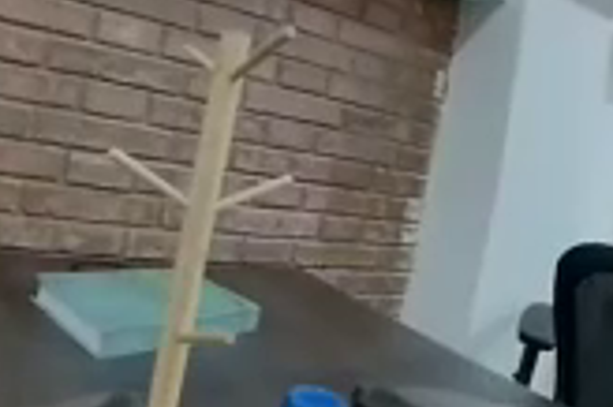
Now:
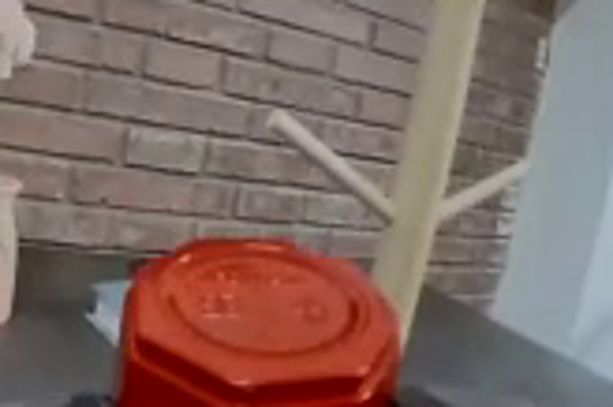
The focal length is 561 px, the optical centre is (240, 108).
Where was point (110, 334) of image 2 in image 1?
[56, 318]
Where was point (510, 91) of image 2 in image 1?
[408, 117]
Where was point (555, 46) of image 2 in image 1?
[451, 77]
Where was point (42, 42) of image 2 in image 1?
out of view
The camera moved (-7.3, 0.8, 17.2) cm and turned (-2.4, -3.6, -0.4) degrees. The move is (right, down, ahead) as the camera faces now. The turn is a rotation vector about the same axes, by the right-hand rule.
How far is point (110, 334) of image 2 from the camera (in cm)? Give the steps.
In image 1: (56, 318)
Lens distortion: too large to triangulate
Depth by eye: about 49.7 cm
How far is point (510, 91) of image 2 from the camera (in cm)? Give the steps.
In image 1: (408, 117)
Lens distortion: too large to triangulate
Depth by eye: about 105.7 cm
